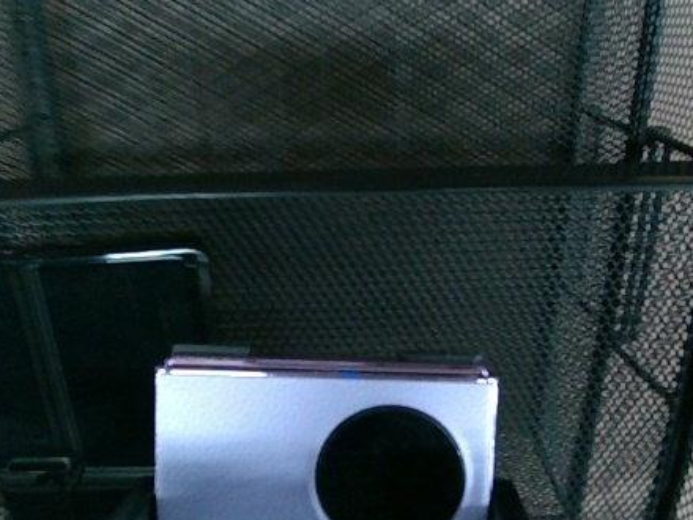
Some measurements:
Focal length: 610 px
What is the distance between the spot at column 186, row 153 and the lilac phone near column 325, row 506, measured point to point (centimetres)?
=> 20.0 cm.
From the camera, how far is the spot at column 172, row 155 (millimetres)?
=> 290 mm.
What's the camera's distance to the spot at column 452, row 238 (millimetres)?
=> 307 mm.
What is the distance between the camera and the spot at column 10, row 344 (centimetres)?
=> 18.7 cm.
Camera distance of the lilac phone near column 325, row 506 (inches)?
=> 5.3 in.
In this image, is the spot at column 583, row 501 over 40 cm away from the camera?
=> Nope.
